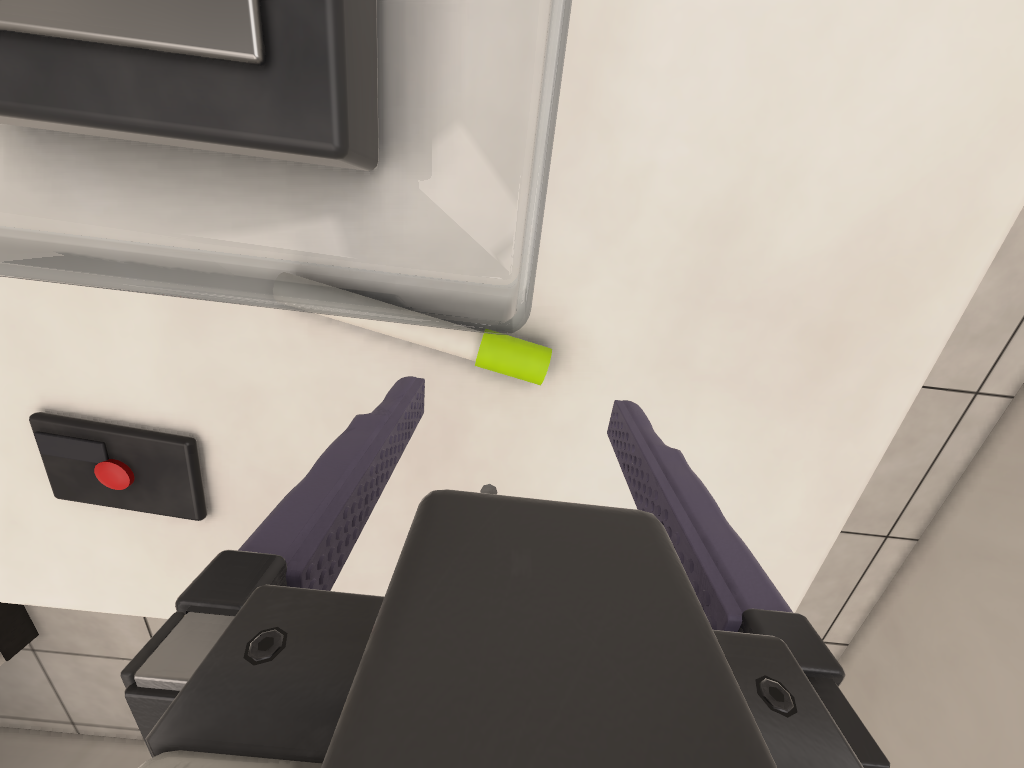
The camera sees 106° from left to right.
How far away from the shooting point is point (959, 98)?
8.15 inches

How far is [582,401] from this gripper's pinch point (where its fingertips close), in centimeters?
12.2

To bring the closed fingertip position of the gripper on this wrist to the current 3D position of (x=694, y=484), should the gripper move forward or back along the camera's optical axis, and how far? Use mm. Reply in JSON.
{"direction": "back", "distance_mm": 56}

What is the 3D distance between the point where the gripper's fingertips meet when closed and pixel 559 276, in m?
0.115

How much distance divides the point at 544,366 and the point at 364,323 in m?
0.116

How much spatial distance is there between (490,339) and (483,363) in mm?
16

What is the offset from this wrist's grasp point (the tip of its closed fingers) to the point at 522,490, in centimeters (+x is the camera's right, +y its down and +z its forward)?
(0.6, 7.6, 14.3)

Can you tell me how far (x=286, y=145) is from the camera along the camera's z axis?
17.3cm

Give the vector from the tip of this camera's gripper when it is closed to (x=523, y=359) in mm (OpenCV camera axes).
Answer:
(5, -25, 74)

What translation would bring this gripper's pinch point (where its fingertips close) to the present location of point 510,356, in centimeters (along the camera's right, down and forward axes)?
(-0.4, -2.7, 7.3)

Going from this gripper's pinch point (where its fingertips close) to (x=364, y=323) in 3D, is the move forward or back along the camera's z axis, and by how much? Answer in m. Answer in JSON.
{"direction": "forward", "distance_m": 0.073}

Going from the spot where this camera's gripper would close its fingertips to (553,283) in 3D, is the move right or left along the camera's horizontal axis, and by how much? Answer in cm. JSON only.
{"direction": "right", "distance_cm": 2.4}

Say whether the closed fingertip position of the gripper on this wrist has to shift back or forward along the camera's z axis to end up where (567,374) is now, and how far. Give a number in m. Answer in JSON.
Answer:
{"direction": "forward", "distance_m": 0.104}

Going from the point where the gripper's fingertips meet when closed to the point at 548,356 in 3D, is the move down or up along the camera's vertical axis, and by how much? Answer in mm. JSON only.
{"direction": "up", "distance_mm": 27}

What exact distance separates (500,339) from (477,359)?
1.9 cm

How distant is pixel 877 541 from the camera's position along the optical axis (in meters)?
1.228

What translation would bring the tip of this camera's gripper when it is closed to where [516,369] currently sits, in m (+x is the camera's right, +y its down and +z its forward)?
(0.000, -0.019, 0.076)

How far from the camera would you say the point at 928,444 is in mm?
1093

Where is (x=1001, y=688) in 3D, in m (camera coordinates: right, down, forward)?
(1.257, 0.782, 0.992)

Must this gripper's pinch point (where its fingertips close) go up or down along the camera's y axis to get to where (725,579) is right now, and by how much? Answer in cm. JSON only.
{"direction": "down", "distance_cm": 3.2}
